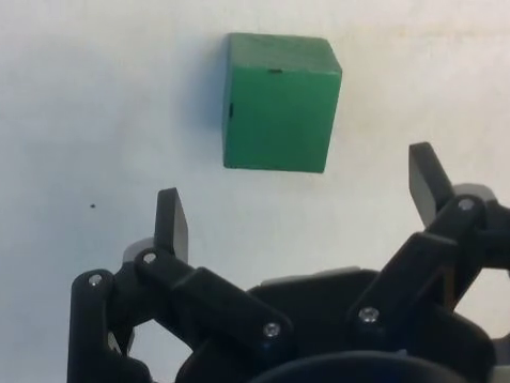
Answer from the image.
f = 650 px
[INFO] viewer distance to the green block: 29.0 centimeters
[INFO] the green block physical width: 5.0 centimeters
